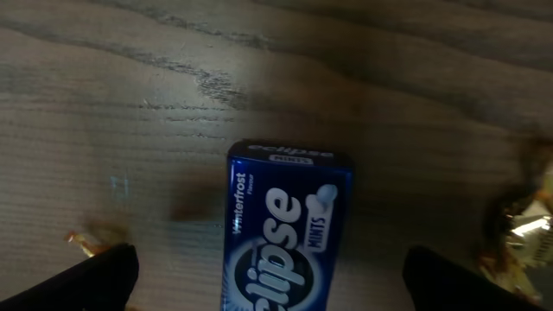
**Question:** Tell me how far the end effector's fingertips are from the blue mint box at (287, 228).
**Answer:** 1.4 centimeters

